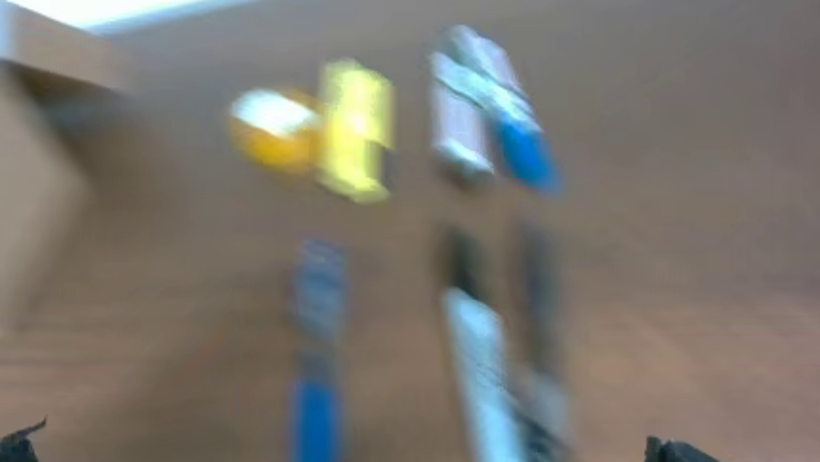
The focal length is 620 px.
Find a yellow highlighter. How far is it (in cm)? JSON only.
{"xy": [357, 92], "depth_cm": 41.3}
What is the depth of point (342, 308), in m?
0.30
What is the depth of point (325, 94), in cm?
44.8
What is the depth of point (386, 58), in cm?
46.1
